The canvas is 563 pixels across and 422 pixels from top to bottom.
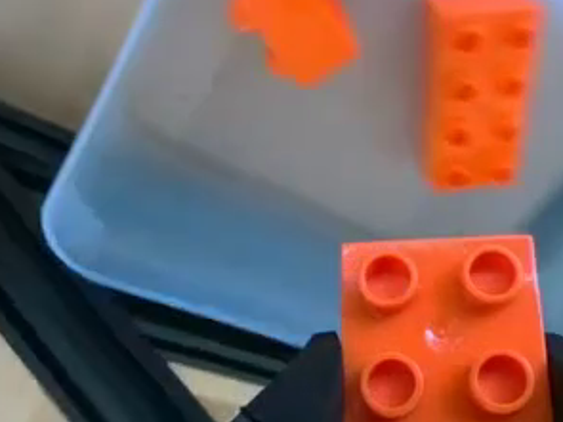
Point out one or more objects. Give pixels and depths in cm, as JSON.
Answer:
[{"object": "square orange block", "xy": [443, 361], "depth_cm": 9.1}]

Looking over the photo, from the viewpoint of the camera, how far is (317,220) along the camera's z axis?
0.819ft

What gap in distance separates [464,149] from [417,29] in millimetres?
42

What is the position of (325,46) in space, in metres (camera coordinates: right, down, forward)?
(0.011, -0.039, 0.149)

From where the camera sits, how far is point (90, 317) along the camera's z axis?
6.37 inches

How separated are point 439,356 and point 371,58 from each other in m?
0.14

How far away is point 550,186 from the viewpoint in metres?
0.24

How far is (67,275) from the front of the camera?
0.543ft

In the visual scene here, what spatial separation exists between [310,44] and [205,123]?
7.9 cm

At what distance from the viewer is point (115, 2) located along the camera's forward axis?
0.19 m

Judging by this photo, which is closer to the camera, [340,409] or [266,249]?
[340,409]

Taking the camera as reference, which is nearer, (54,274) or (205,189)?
(54,274)

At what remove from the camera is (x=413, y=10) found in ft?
0.65

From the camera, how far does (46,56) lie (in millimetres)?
203

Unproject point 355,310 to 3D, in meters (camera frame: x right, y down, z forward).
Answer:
(0.012, 0.016, 0.096)

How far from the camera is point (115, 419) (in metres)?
0.15

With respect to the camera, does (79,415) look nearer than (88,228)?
Yes

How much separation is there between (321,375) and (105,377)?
8.5 centimetres
